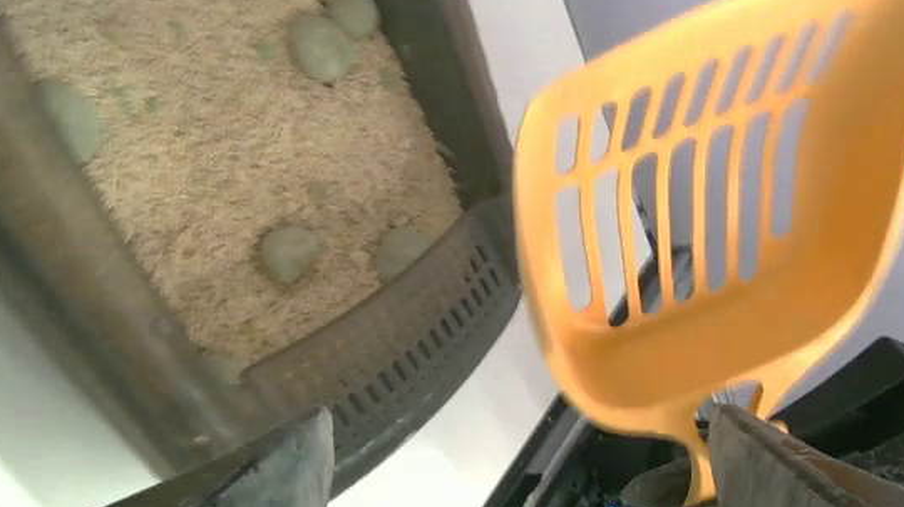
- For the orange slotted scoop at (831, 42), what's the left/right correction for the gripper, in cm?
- right 7.3 cm
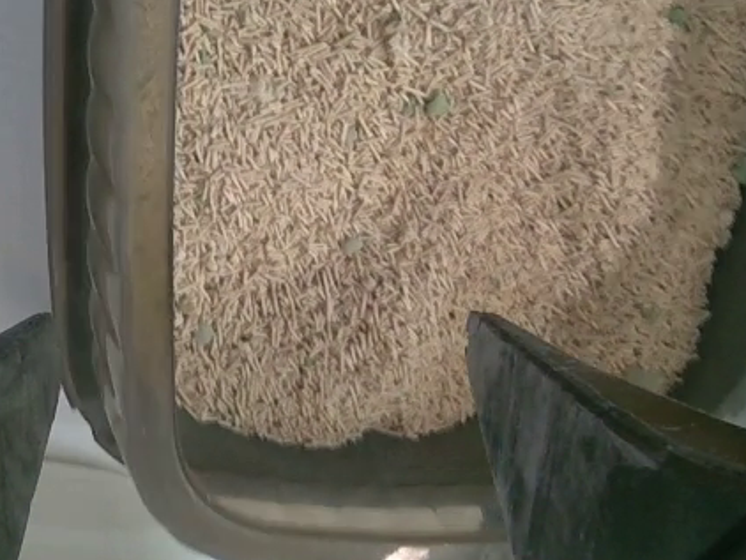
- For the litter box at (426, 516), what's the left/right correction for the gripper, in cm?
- right 4.8 cm
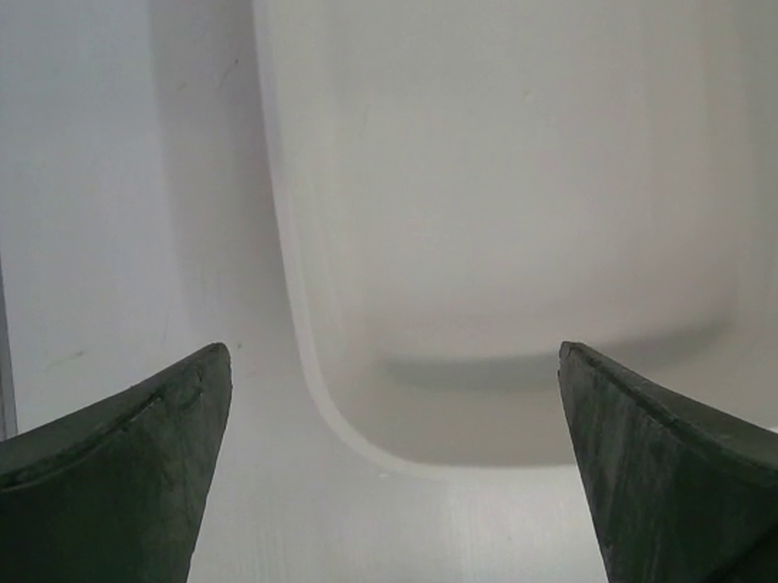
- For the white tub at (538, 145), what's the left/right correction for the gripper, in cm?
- right 9.9 cm
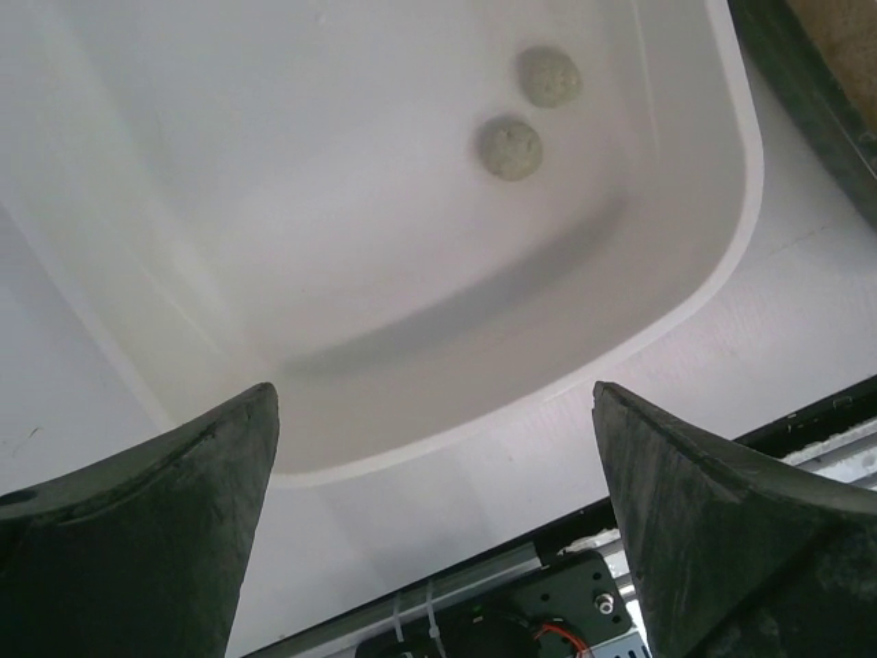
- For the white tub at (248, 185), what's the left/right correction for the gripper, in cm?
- left 11.6 cm
